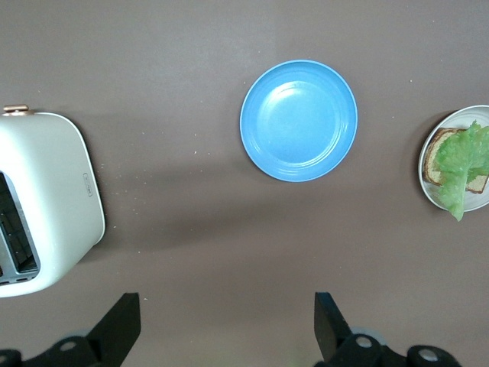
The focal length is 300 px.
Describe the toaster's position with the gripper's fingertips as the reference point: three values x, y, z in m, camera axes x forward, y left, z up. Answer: (0.206, 0.232, 0.047)
